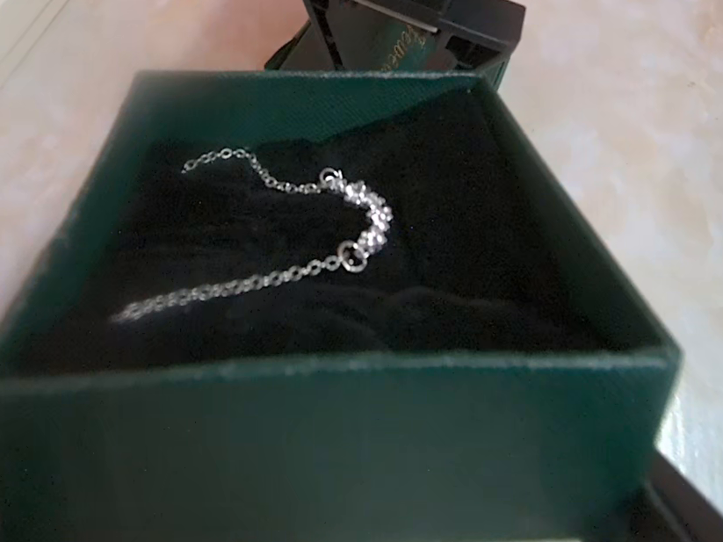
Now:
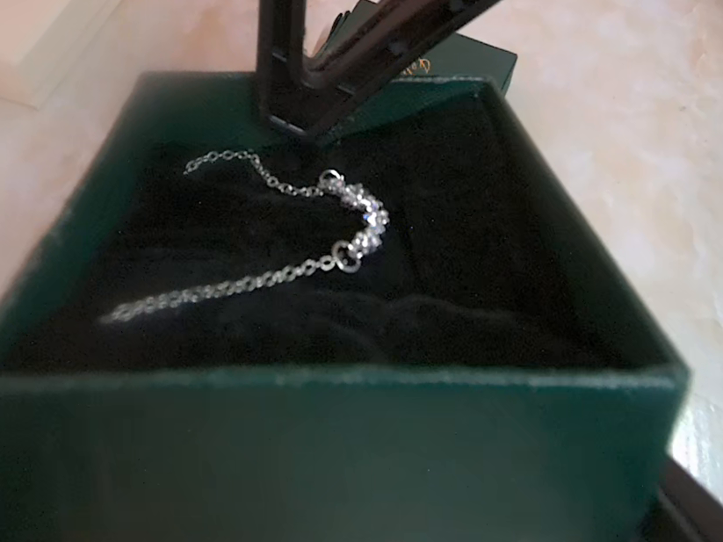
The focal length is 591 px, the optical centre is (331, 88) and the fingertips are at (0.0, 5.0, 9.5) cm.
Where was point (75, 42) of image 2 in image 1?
[38, 15]
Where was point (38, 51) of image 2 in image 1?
out of view
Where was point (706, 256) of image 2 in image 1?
[721, 241]
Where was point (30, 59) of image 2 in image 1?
out of view
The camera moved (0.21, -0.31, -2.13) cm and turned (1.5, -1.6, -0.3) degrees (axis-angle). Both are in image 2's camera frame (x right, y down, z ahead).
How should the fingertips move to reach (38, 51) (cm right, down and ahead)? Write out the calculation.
Match in image 1: out of view, so can't triangulate
Depth ~ 27.9 cm
Right of the camera ~ -13.9 cm
Down from the camera ~ -1.6 cm
Offset = (right, down, depth) - fingertips = (-13.9, -1.6, 27.9) - (0.0, 5.0, 9.5) = (-13.9, -6.6, 18.4) cm
If I closed now, would that point be between the fingertips? no
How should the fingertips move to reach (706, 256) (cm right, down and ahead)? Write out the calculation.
Match in image 1: (721, 241)
Lens distortion: small
Corrected for the turn = (721, 241) rotated by (-1.5, 1.6, 0.3) degrees = (747, 263)
Parallax in x = 747 - 706 = 41 px
Pixels from centre = 747 - 331 = 416 px
Depth = (focal length * move right - pixels from centre * move ahead) / parallax = (591 * 0.21 - 416 * (-2.13)) / 41 = (124.11 - (-886.08)) / 41 = 1010.19 / 41 = 24.6 cm
Right of the camera ~ 15.6 cm
Down from the camera ~ 6.6 cm
Offset = (right, down, depth) - fingertips = (15.6, 6.6, 24.6) - (0.0, 5.0, 9.5) = (15.6, 1.6, 15.1) cm
If I closed now, would that point be between the fingertips? no
